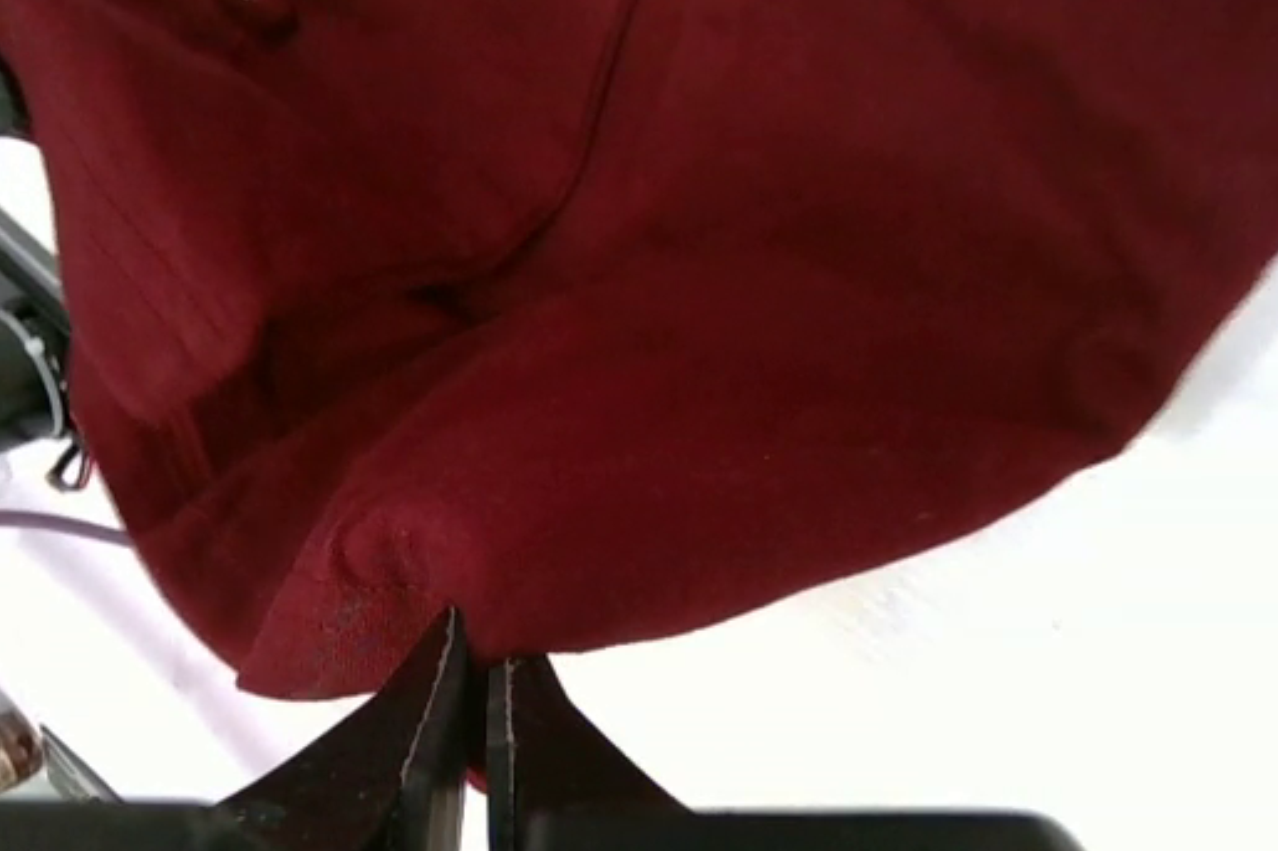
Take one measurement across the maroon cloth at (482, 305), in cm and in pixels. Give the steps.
True span ≈ 20.7 cm
Opposite edges: (70, 305), (1232, 305)
Apparent span = 1232 - 70 = 1162 px
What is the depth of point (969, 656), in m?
0.22
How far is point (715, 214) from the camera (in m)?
0.21
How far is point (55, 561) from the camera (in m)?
0.63
